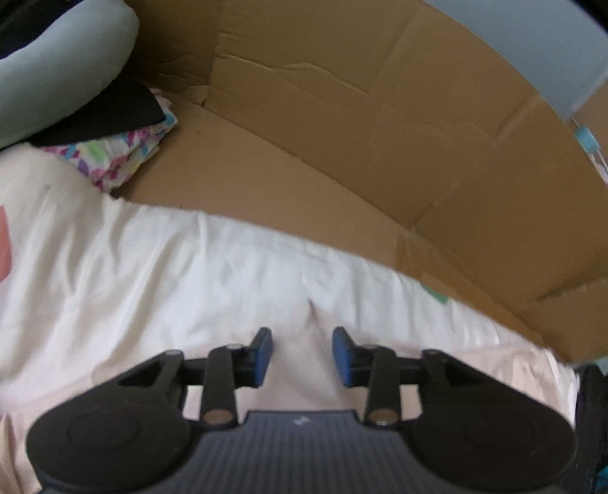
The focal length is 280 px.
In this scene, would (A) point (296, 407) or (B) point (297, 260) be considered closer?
(A) point (296, 407)

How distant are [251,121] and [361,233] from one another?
0.189m

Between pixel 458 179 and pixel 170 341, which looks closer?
pixel 170 341

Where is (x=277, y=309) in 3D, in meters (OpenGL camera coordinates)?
(-0.019, -0.033, -0.202)

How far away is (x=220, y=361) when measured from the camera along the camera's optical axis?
8.7cm

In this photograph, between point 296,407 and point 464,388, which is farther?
point 296,407

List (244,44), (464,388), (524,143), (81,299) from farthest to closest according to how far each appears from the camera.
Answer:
1. (244,44)
2. (524,143)
3. (81,299)
4. (464,388)

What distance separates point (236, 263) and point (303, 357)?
0.282 feet

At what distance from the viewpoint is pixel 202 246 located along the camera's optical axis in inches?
8.12

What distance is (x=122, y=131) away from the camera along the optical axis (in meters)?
0.204

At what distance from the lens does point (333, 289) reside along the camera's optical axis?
0.733 ft

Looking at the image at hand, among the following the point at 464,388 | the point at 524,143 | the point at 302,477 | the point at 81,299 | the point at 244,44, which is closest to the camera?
the point at 302,477

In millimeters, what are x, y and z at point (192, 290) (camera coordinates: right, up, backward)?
(-81, -19, -190)

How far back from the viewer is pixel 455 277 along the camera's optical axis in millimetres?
315

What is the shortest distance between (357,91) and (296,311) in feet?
0.687

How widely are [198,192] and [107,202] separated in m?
0.094

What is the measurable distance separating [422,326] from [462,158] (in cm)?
16.9

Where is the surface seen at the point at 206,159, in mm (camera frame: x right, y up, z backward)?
(-107, 116, -279)

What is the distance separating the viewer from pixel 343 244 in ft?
0.936

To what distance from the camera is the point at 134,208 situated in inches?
8.15

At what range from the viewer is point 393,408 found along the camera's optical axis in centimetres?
6.2

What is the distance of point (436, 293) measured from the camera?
274mm

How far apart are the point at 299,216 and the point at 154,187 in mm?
155
